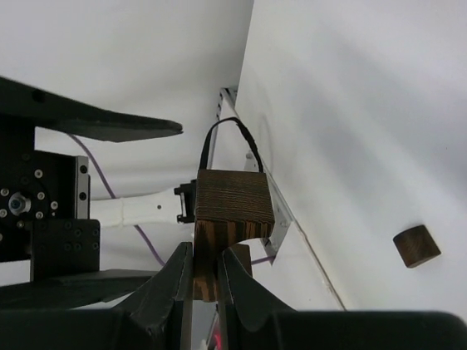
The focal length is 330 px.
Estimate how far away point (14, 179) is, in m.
0.198
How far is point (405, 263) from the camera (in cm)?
30.2
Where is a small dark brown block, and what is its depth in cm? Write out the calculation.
Pixel: (415, 244)
Edge pixels: (408, 229), (424, 261)
Size in pixels = sqrt((424 - 408)**2 + (261 - 229)**2) = 36 px
Actual size ~ 3.1 cm
Distance = focal length * actual size / size in pixels = 330 * 3.1 / 36 = 28.4 cm
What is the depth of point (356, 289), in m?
0.393
